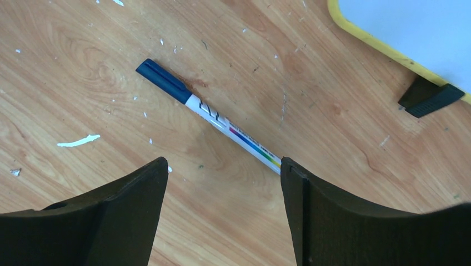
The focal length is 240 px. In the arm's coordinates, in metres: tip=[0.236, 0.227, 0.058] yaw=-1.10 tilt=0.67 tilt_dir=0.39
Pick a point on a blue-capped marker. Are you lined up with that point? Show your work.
Blue-capped marker: pixel (211, 119)
Going straight down, the gripper lands at: (222, 146)
Gap right in the image ~ -0.009 m
Gap up in the image ~ 0.022 m
Image right, in the arm's axes = (cos(yaw), sin(yaw)) = (cos(-1.10), sin(-1.10)) = (0.454, -0.891)
Image up, in the arm's axes = (-sin(yaw), cos(yaw)) = (0.891, 0.454)
Move = gap right * image right + gap up * image up = -0.009 * (0.454, -0.891) + 0.022 * (0.891, 0.454) = (0.016, 0.018) m
New position = tip + move = (0.236, 0.227) + (0.016, 0.018) = (0.252, 0.245) m
Length of the move = sqrt(0.016**2 + 0.018**2) = 0.024 m
Lined up (within 0.02 m)? 0.024 >= 0.02, so no
